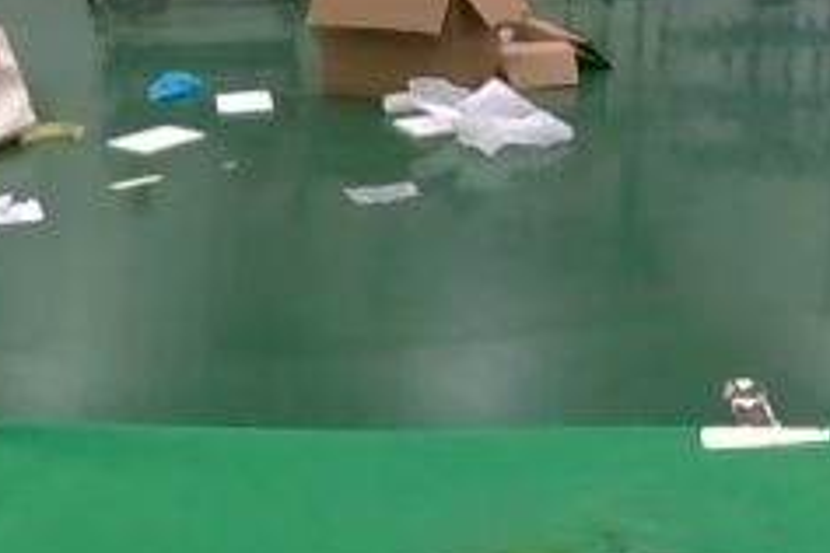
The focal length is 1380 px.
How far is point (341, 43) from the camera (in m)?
4.247
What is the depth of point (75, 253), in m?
3.097
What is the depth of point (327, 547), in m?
0.701
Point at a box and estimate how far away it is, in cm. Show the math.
Position in the image: (390, 36)
Edge pixels: (320, 35), (499, 35)
Span in the image = 499 - 320 = 179 px
Physical span ~ 56.1 cm
Depth = focal length * physical span / span in the image = 1380 * 56.1 / 179 = 432.5 cm
